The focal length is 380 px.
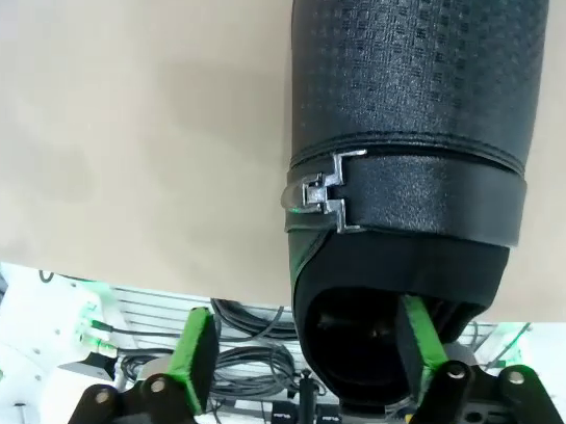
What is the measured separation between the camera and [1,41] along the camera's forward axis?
149 mm

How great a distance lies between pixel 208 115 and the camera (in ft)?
0.584

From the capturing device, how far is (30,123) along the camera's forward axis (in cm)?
18.4

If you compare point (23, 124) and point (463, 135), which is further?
point (23, 124)

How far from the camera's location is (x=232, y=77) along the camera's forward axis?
16.4 cm

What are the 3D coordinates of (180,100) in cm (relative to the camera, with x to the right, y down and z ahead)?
(-5.0, -5.4, 17.3)

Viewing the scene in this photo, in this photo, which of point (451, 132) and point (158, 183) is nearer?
point (451, 132)

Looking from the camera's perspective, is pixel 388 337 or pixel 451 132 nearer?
pixel 451 132

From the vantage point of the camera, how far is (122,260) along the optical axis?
0.254 m

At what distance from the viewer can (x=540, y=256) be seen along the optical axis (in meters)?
0.219

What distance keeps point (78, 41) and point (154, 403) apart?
16.4 cm

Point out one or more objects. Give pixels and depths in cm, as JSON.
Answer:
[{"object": "silver buckle", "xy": [322, 194], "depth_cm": 11.0}]

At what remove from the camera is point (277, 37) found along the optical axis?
0.494ft

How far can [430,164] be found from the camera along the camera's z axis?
94 millimetres

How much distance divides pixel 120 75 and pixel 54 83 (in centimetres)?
4.2

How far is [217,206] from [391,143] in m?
0.135

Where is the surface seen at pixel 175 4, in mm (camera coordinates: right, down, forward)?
(-47, -90, 142)

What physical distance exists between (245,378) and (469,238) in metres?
0.660
